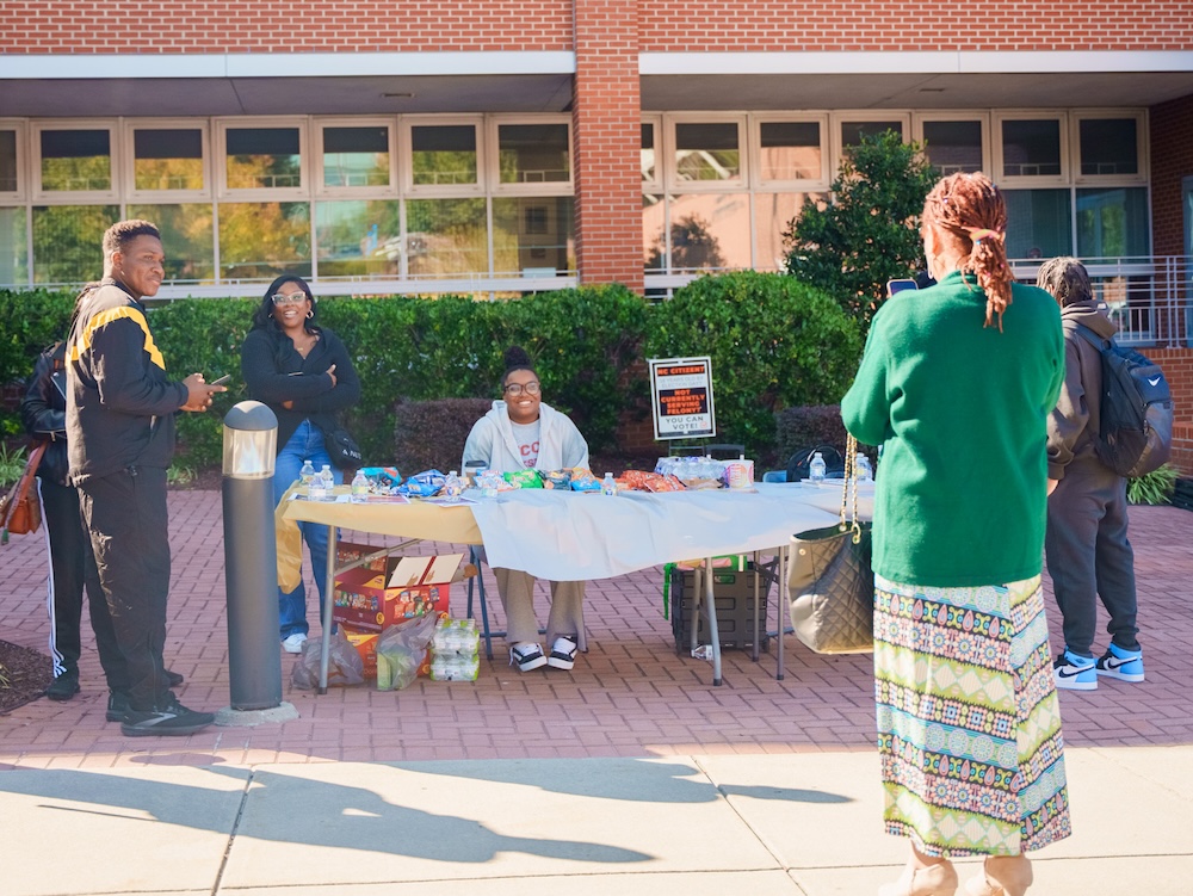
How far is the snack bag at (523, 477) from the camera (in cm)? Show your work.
Edges: (503, 479), (543, 479)
Physical size ≈ 18.8 cm
Size in the image = 543 - 503 = 40 px
Focal length ≈ 1450 px
Distance = focal length · physical size / size in the image = 1450 · 18.8 / 40 = 681.5 cm
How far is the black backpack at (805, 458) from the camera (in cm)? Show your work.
Edges: (786, 465), (844, 461)
Physical size ≈ 31.1 cm
Size in the image = √((844 - 786)² + (465 - 461)²) = 58 px
Distance = focal length · physical size / size in the image = 1450 · 31.1 / 58 = 777.5 cm
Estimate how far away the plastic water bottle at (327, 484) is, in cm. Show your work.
Edges: (324, 464), (331, 499)
Physical size ≈ 16.4 cm
Size in the image = √((331 - 324)² + (499 - 464)²) = 36 px
Distance = focal length · physical size / size in the image = 1450 · 16.4 / 36 = 660.6 cm
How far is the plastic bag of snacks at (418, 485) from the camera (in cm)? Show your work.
Edges: (397, 491), (446, 479)
Physical size ≈ 23.3 cm
Size in the image = √((446 - 397)² + (491 - 479)²) = 50 px
Distance = focal length · physical size / size in the image = 1450 · 23.3 / 50 = 675.7 cm
